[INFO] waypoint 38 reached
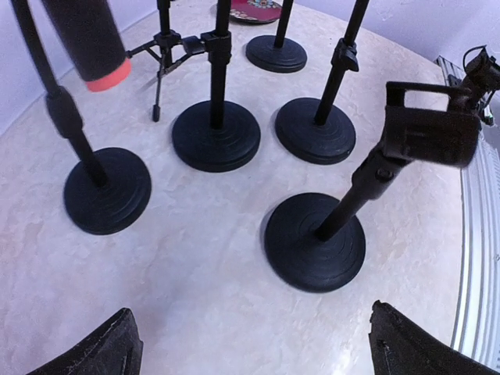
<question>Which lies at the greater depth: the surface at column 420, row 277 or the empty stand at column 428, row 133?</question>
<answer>The surface at column 420, row 277, by depth.</answer>
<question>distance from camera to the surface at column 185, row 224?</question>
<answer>The surface at column 185, row 224 sits about 28.4 cm away.</answer>
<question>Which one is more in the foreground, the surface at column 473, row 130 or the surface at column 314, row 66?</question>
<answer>The surface at column 473, row 130.</answer>
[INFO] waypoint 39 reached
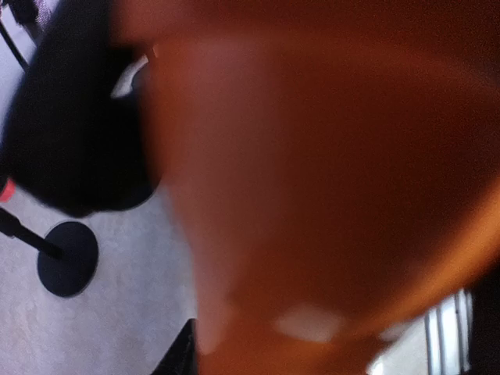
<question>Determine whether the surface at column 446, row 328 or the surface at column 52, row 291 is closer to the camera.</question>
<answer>The surface at column 446, row 328, I think.</answer>
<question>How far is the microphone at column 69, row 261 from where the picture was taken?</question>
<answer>It's 29.8 cm away.</answer>
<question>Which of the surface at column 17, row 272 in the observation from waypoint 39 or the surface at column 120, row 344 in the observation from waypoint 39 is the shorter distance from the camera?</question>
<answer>That would be the surface at column 120, row 344 in the observation from waypoint 39.</answer>
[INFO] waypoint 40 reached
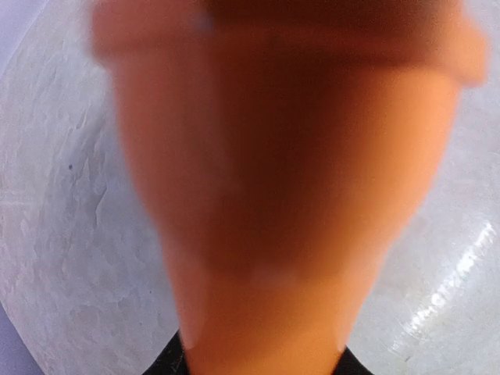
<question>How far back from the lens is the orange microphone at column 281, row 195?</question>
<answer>The orange microphone at column 281, row 195 sits about 13.1 cm away.</answer>
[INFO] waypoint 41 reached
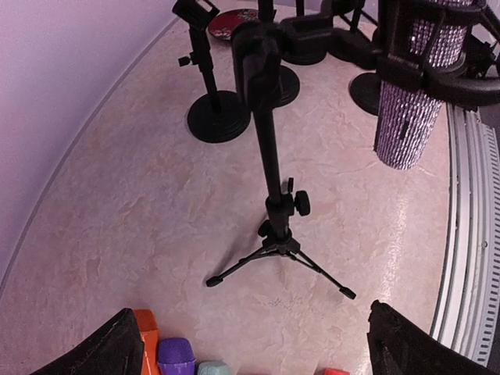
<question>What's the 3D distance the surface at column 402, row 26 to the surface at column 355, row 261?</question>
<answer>The distance is about 33.1 cm.</answer>
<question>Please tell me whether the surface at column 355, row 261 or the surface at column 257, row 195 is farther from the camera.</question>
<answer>Probably the surface at column 257, row 195.</answer>
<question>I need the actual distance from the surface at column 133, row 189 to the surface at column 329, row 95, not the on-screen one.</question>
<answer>approx 38.9 cm</answer>
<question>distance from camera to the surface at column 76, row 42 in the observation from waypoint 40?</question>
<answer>Depth: 17.7 cm.</answer>
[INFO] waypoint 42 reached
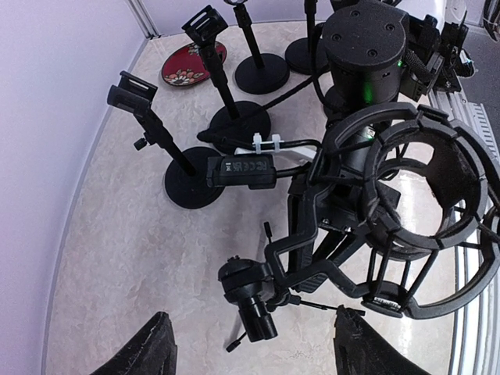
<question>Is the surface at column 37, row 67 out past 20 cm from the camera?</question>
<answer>Yes.</answer>
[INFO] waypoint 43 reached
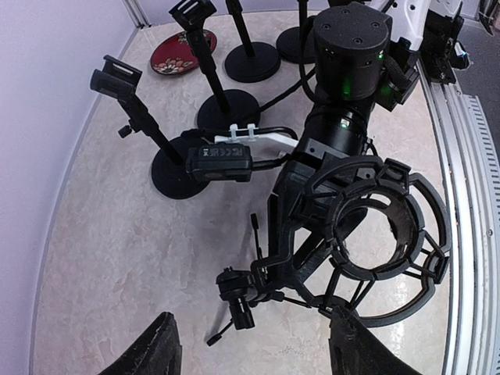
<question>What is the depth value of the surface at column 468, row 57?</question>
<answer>Roughly 44.1 cm from the viewpoint.</answer>
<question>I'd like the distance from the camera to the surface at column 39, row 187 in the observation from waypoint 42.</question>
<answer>It's 43.6 cm away.</answer>
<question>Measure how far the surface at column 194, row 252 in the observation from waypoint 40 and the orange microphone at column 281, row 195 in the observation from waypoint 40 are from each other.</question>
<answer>Roughly 5.5 cm.</answer>
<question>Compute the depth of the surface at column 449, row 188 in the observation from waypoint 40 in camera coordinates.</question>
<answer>11.1 cm from the camera.</answer>
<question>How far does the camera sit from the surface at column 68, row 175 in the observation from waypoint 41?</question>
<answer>45.7 cm, roughly.</answer>
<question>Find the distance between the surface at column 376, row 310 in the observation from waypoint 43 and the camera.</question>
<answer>Roughly 31.7 cm from the viewpoint.</answer>
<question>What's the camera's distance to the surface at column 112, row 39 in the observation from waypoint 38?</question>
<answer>Roughly 12.6 cm from the viewpoint.</answer>
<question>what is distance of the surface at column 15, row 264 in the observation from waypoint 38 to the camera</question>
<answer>Estimated at 22.9 cm.</answer>
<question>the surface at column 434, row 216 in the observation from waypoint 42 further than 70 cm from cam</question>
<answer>No.</answer>
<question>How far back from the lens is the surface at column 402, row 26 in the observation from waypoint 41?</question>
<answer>Around 7.8 cm.</answer>
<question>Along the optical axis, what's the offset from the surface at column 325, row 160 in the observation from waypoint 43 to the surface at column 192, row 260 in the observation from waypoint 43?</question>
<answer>20.2 cm behind.</answer>
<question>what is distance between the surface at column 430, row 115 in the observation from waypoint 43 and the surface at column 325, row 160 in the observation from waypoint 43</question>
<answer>37.5 cm or so.</answer>
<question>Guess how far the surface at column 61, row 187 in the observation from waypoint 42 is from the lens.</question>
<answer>That's 49.4 cm.</answer>
